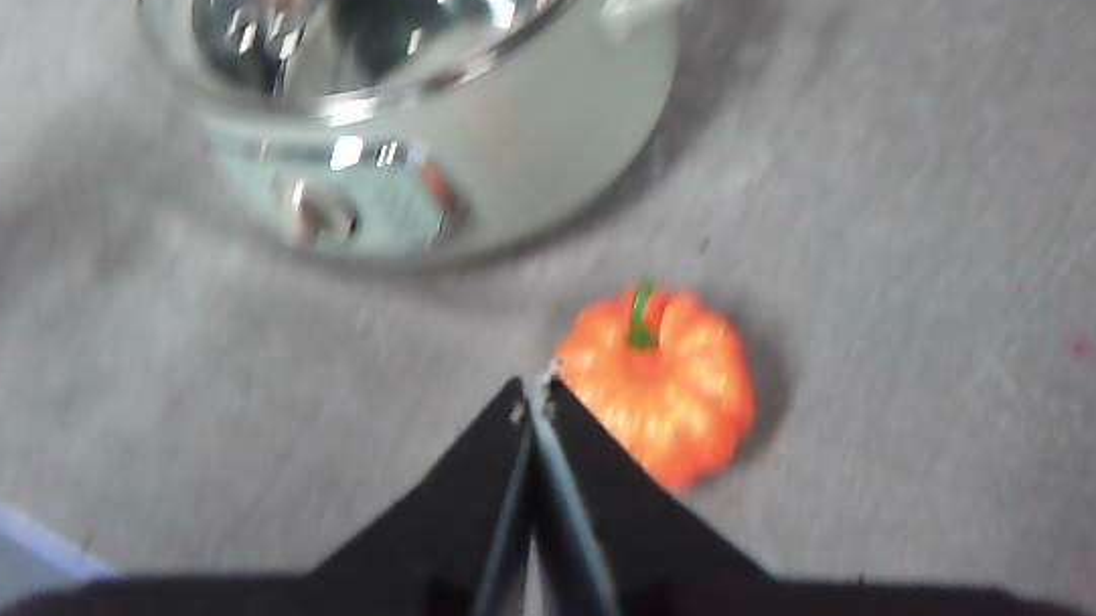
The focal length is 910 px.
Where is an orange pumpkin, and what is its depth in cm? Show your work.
Pixel: (651, 359)
Edges: (600, 302), (734, 449)
Size in the image = √((734 - 600)² + (449 - 302)²) = 199 px
True size ≈ 8.0 cm
Depth = focal length × true size / size in the image = 910 × 8.0 / 199 = 36.6 cm
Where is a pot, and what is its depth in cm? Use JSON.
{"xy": [408, 9], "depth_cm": 54.2}
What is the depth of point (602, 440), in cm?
10.8
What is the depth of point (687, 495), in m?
0.38
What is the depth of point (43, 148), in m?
0.61
